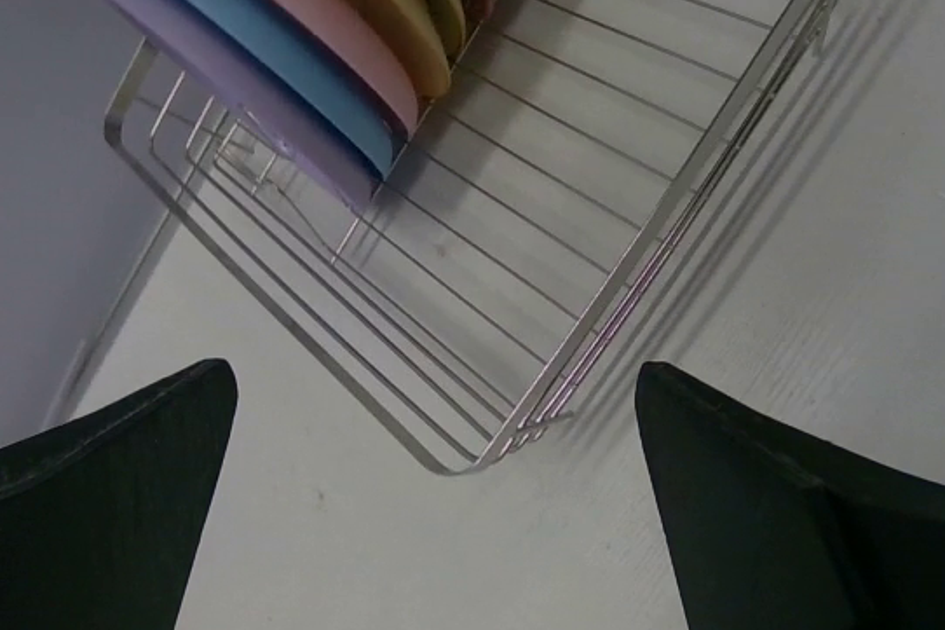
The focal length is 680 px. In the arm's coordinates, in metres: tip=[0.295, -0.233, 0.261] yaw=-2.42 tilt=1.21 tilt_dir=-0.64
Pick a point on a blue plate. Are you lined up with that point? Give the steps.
Blue plate: pixel (251, 25)
Where the gripper would land if it went straight down: (673, 440)
Gap right in the picture ≈ -0.142 m
Gap up in the picture ≈ 0.185 m
Picture right, in the arm's axes = (cos(yaw), sin(yaw)) = (cos(-2.42), sin(-2.42)) = (-0.751, -0.661)
Picture up, in the arm's axes = (-sin(yaw), cos(yaw)) = (0.661, -0.751)
Move = gap right × picture right + gap up × picture up = -0.142 × (-0.751, -0.661) + 0.185 × (0.661, -0.751) = (0.229, -0.045) m
Goal = tip + move = (0.295, -0.233) + (0.229, -0.045) = (0.524, -0.278) m
Distance to move = √(0.229² + (-0.045)²) = 0.233 m
Lined up (within 0.02 m)? 0.233 ≥ 0.02, so no
